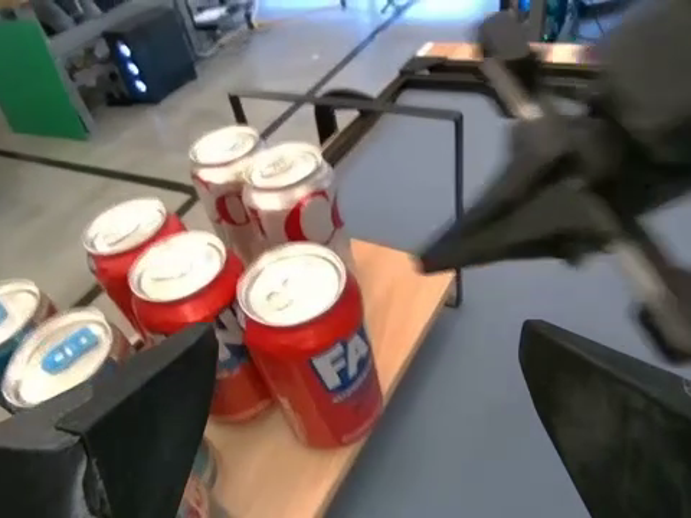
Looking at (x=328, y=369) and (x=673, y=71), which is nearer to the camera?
(x=673, y=71)

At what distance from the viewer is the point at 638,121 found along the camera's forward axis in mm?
171

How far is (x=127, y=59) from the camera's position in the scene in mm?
2889

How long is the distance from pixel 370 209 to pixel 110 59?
3233 mm

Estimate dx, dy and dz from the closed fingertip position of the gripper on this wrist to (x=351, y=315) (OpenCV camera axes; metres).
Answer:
(-0.003, 0.008, 0.123)

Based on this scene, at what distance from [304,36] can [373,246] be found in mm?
3680

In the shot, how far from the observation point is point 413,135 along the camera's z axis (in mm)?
656

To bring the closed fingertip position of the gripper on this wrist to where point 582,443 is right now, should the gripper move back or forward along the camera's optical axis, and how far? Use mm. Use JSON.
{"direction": "back", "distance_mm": 23}

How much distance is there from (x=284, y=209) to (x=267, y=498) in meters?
0.178

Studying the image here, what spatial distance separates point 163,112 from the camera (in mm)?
2975

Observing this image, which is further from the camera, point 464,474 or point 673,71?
point 464,474

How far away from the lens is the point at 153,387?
0.245 feet

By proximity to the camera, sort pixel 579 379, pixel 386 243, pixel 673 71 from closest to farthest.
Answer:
1. pixel 579 379
2. pixel 673 71
3. pixel 386 243

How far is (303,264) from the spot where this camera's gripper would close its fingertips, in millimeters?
146

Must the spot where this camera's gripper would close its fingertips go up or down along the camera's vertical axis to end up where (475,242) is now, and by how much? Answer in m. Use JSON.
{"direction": "up", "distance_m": 0.029}

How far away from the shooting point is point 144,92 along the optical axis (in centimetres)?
302.2

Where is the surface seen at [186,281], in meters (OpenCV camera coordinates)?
(-0.087, 0.012, 0.252)

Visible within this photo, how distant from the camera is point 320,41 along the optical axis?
11.421ft

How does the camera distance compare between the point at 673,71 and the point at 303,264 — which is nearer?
the point at 673,71

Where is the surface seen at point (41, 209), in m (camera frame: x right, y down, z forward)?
(-1.614, -0.263, 2.390)

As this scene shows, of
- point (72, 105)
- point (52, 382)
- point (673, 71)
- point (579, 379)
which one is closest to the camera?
point (579, 379)

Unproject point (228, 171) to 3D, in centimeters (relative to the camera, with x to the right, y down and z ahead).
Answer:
(-8.4, -6.2, 33.2)

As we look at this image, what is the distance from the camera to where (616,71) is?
177 mm

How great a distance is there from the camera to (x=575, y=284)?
16.52 inches

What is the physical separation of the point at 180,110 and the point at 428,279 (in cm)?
294.9

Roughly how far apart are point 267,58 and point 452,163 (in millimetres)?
3227

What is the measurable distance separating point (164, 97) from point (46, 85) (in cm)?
70.9
